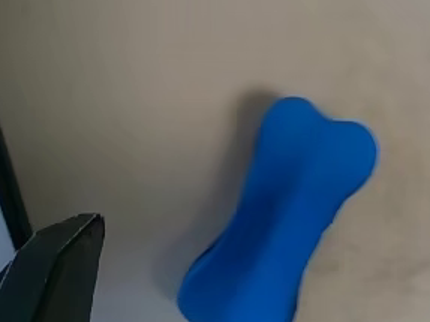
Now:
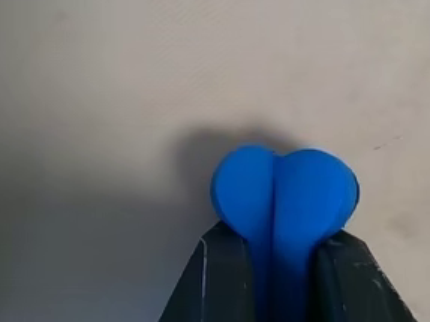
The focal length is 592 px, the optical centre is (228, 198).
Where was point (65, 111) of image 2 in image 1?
[61, 119]
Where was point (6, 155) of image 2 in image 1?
[24, 151]
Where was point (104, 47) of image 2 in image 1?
[85, 74]
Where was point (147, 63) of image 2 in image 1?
[115, 83]
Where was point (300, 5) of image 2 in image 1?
[219, 34]
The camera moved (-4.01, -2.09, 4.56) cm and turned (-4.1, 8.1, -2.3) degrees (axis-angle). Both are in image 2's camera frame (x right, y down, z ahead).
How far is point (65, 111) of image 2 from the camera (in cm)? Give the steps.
Same point in image 1: (61, 119)
Lens distortion: small
Corrected for the turn = (61, 119) rotated by (4.1, -8.1, 2.3) degrees = (-32, 61)
Parallax in x = -32 − 65 = -97 px
Pixels from centre = -32 − 228 = -260 px
Depth = (focal length × move right − pixels from centre × move ahead) ÷ parallax = (592 × (-4.01) − (-260) × 4.56) ÷ (-97) = (-2373.92 − (-1185.6)) ÷ (-97) = -1188.32 ÷ (-97) = 12.3 cm
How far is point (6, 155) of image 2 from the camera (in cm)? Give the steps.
Same point in image 1: (24, 151)
Lens distortion: small
Corrected for the turn = (24, 151) rotated by (4.1, -8.1, 2.3) degrees = (-74, 93)
Parallax in x = -74 − 6 = -80 px
Pixels from centre = -74 − 228 = -302 px
Depth = (focal length × move right − pixels from centre × move ahead) ÷ parallax = (592 × (-4.01) − (-302) × 4.56) ÷ (-80) = (-2373.92 − (-1377.12)) ÷ (-80) = -996.8 ÷ (-80) = 12.5 cm
